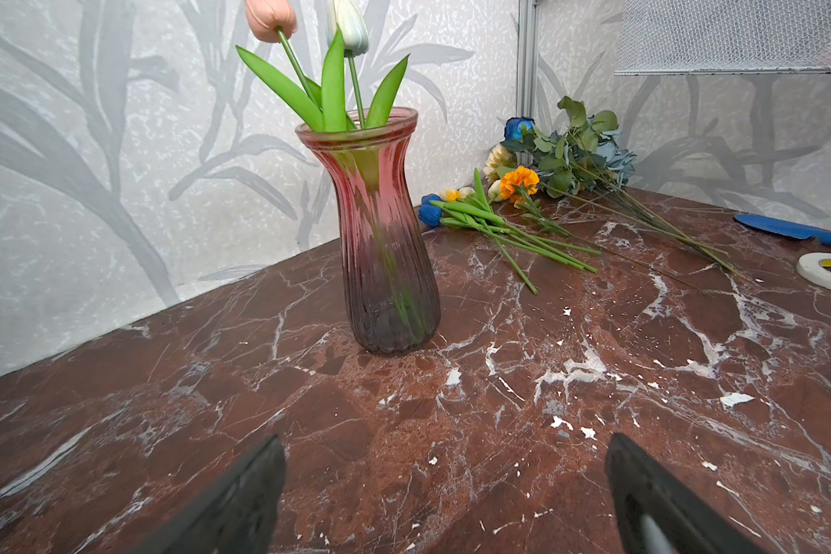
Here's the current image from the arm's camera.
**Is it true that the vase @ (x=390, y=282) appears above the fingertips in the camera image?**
Yes.

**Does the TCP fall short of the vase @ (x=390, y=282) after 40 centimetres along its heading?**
No.

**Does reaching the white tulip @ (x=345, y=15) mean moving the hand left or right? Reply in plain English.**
That's left.

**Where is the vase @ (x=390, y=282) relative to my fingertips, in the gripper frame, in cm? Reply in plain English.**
Using the gripper's own axes, the move from the fingertips to the vase @ (x=390, y=282) is 4.9 centimetres to the left, 6.4 centimetres down and 21.2 centimetres forward.

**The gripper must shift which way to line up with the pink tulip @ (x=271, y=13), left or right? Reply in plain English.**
Left, I think.

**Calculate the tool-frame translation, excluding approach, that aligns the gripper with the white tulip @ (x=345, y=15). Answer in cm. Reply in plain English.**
Move the gripper 7.9 centimetres to the left and 14.3 centimetres up.

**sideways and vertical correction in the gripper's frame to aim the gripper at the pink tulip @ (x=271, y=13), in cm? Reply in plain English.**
To center the pink tulip @ (x=271, y=13) on the tool axis, the gripper moves 12.6 centimetres to the left and 13.8 centimetres up.

